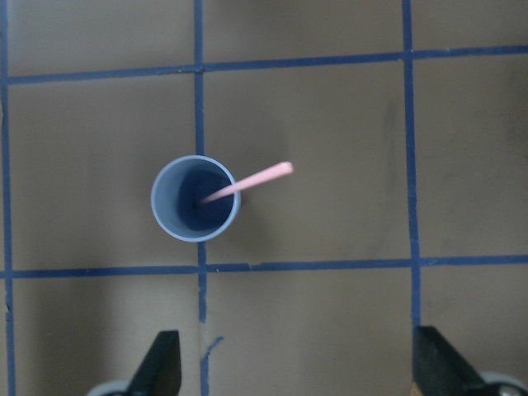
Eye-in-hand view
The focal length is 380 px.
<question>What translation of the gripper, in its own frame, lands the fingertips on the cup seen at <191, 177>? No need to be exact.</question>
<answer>Move the gripper 9 centimetres to the left, 6 centimetres up and 26 centimetres forward.</answer>
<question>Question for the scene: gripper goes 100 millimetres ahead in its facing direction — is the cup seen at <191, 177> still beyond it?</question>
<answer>yes</answer>
